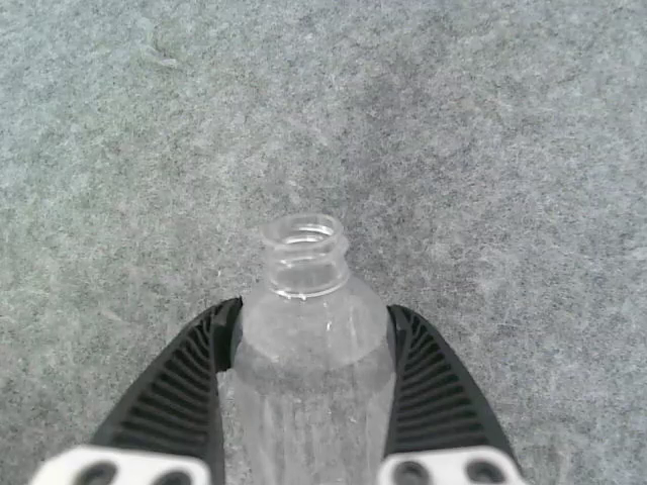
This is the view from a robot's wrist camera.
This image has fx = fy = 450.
What's the depth to point (260, 204)?
A: 0.115 meters
B: 0.217 meters
C: 0.061 meters
B
Determine whether point (29, 74) is positioned at a distance of less than 0.19 meters from the camera.
A: No
B: Yes
A
Distance of point (615, 59) from the lens?
A: 0.213 meters
B: 0.101 meters
C: 0.048 meters
A
How far into the scene is point (599, 356), counting from the camera?
A: 0.326 meters
B: 0.181 meters
B
Work out how far point (398, 193) is from the camera's viewpoint.
A: 0.297 meters
B: 0.209 meters
B
